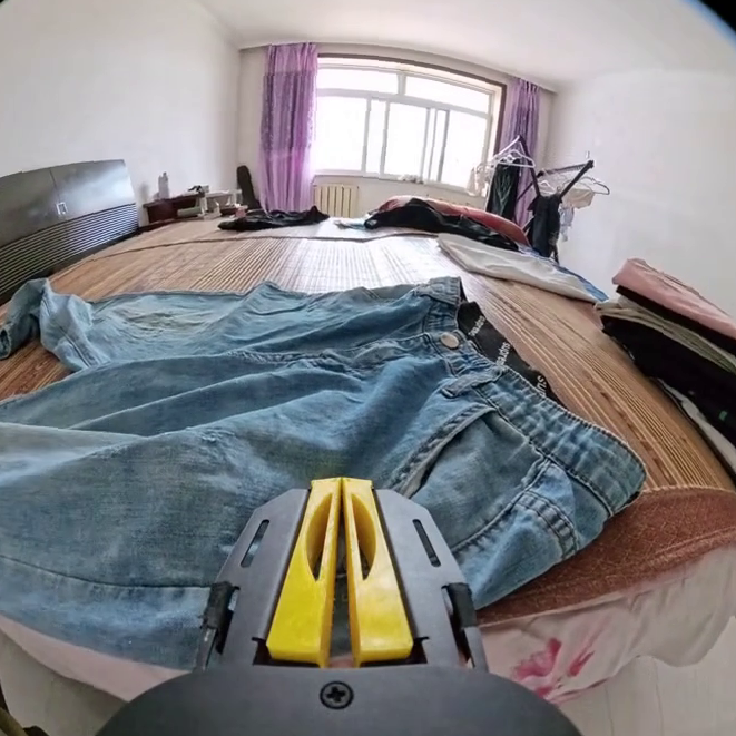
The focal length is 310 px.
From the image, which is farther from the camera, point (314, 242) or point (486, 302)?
point (314, 242)

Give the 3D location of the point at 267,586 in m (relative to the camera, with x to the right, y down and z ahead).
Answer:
(-0.024, 0.050, 0.059)

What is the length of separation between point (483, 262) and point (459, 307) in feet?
1.835

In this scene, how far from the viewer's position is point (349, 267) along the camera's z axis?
824 mm

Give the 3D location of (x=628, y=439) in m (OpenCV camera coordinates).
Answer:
(0.290, 0.058, 0.276)

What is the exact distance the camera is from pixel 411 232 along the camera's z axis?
132.5 cm

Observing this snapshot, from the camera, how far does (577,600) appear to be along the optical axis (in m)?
0.133

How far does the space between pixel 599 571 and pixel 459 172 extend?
5.811 metres

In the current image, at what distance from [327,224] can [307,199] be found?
346.1cm

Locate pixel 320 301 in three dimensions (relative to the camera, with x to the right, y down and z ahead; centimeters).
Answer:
(-7.9, -11.5, 53.4)

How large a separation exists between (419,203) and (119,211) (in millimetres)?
2243

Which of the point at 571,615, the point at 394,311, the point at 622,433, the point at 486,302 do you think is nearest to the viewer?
the point at 571,615

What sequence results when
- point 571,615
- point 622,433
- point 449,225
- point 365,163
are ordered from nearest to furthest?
1. point 571,615
2. point 622,433
3. point 449,225
4. point 365,163

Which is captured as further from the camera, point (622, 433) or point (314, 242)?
point (314, 242)

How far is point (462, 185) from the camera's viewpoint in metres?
4.773

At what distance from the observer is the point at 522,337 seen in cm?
47.1

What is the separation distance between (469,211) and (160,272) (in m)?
1.620

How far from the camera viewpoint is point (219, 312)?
1.743ft

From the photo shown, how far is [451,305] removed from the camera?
0.466 meters

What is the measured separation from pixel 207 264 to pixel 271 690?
100.7 centimetres

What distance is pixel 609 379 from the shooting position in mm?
400

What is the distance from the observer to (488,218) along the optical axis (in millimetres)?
1718

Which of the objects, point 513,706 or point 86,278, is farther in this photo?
point 86,278
